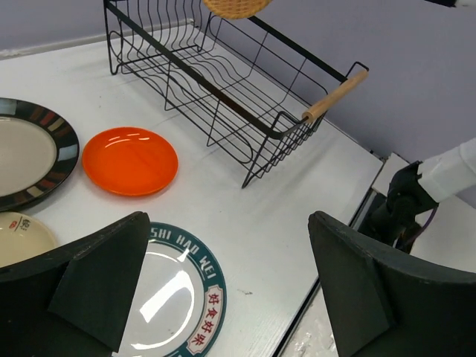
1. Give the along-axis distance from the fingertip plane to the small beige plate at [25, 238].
Still 9.4 cm.
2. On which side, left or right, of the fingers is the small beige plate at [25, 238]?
Hmm, left.
